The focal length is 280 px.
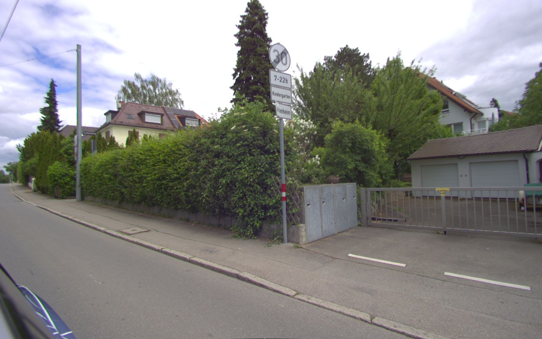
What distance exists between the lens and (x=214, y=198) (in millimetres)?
7261

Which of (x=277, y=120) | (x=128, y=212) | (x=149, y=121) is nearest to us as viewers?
(x=277, y=120)

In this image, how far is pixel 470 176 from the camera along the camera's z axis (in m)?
16.2

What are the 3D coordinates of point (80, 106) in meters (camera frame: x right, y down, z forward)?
(-11.11, -3.61, 16.75)

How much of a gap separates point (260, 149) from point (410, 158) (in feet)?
50.6

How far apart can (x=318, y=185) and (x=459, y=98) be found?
1178 inches

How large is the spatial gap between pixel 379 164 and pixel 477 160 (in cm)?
1038

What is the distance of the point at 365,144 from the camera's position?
9610 millimetres

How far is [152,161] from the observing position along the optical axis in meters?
9.64

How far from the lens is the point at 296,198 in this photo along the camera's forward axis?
5951 mm

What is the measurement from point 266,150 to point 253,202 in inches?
51.7

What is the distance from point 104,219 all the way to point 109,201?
12.9 feet

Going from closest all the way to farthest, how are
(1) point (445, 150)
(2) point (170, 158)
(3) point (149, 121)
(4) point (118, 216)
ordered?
(2) point (170, 158) < (4) point (118, 216) < (1) point (445, 150) < (3) point (149, 121)

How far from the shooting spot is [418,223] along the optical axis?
28.1 ft

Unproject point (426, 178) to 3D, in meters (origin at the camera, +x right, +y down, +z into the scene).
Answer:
(10.39, 0.64, 18.28)

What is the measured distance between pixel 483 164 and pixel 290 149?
14424mm

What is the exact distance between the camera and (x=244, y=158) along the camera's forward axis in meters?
6.63

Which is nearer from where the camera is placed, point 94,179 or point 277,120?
point 277,120

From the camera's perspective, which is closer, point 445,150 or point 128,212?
point 128,212

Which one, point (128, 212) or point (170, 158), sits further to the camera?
point (128, 212)

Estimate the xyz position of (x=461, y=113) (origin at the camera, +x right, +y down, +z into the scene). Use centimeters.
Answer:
(1868, -517, 2704)

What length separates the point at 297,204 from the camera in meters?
5.90

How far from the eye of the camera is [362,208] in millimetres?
8141
